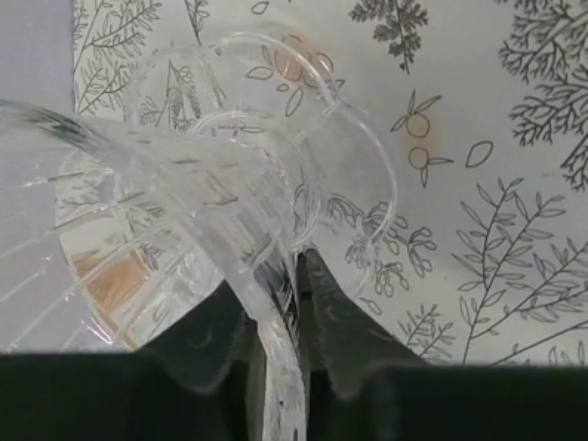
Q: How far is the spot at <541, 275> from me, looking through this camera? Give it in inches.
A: Around 5.8 inches.
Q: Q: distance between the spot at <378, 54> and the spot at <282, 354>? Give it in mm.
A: Around 82 millimeters.
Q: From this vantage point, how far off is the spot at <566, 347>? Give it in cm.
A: Around 15.1 centimeters.
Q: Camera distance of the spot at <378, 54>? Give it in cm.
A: Around 15.0 centimeters.
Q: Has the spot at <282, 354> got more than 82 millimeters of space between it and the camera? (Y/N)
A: Y.
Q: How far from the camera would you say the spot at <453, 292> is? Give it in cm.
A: Around 16.6 centimeters.
